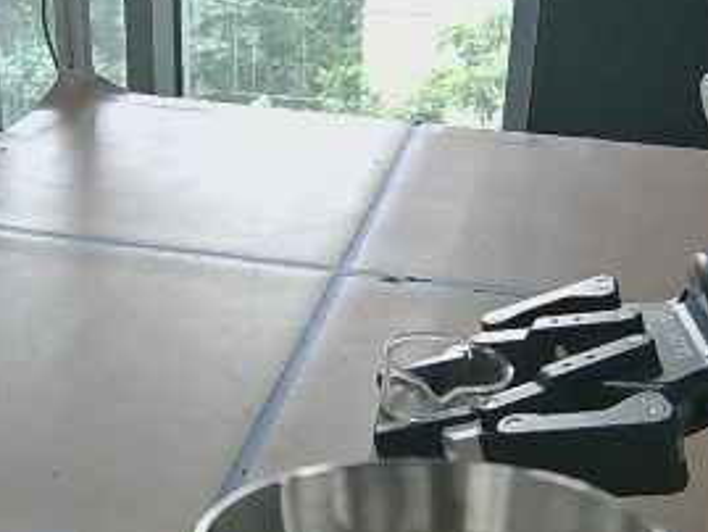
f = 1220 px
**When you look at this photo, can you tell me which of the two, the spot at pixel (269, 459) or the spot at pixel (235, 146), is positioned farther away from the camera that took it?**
spot at pixel (235, 146)

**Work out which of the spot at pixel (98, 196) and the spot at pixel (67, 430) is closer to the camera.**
spot at pixel (67, 430)

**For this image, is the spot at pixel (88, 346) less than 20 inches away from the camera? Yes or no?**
no

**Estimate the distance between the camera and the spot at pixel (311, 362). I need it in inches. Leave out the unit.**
32.6

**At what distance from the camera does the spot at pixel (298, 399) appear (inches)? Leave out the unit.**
30.8

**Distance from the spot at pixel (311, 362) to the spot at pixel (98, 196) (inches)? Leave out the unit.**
13.9

